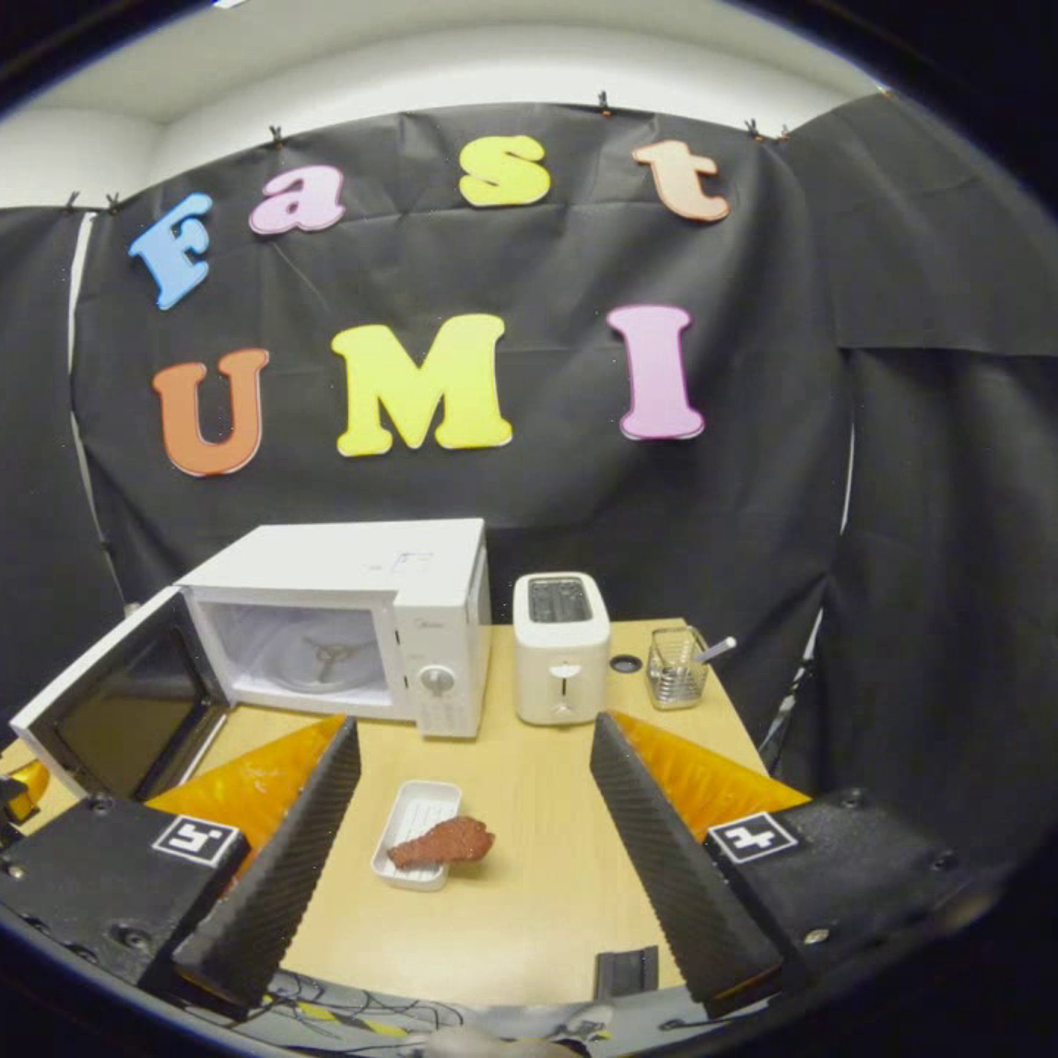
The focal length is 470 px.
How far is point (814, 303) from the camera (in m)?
0.68
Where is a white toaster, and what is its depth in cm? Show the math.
Position in the image: (560, 648)
Edges: (516, 651), (609, 646)
Size in pixels = √((609 - 516)² + (651 - 646)²) = 93 px
Physical size ≈ 11.7 cm
Distance from the camera = focal length × physical size / size in pixels = 470 × 11.7 / 93 = 59.1 cm
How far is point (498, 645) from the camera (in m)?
0.81
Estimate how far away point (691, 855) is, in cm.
6.1
